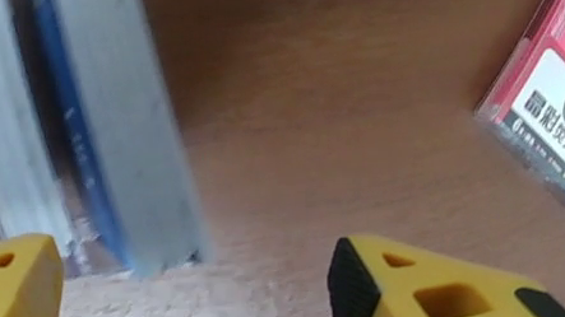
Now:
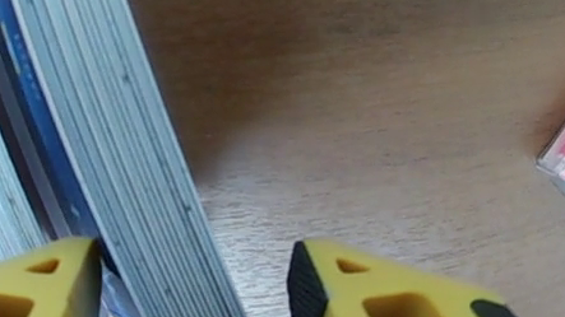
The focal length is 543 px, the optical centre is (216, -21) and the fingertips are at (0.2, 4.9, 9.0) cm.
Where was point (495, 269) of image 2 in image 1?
[446, 215]
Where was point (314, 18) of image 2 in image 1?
out of view
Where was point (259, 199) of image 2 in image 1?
[225, 148]
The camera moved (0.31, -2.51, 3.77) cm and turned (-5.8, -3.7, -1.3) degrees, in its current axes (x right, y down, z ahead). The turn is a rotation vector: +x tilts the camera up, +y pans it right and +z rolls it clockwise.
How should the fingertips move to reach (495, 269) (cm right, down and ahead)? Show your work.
Match in image 1: (446, 215)
Lens distortion: too large to triangulate
Estimated depth ≈ 15.1 cm
Right of the camera ≈ 10.0 cm
Down from the camera ≈ 10.4 cm
Offset = (right, down, depth) − fingertips = (10.0, 10.4, 15.1) − (0.2, 4.9, 9.0) = (9.8, 5.5, 6.1) cm
If I closed now, would that point be between the fingertips? no
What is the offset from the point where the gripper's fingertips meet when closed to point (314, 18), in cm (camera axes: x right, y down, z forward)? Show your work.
Match in image 1: out of view, so can't triangulate
Estimated depth ≈ 15.7 cm
Right of the camera = (x − centre x) × depth / focal length = (314 − 216) × 15.7 / 543 = 2.8 cm
Down from the camera = (y − centre y) × depth / focal length = (18 − (-21)) × 15.7 / 543 = 1.1 cm
Offset = (right, down, depth) − fingertips = (2.8, 1.1, 15.7) − (0.2, 4.9, 9.0) = (2.6, -3.8, 6.7) cm
If I closed now, would that point be between the fingertips? no
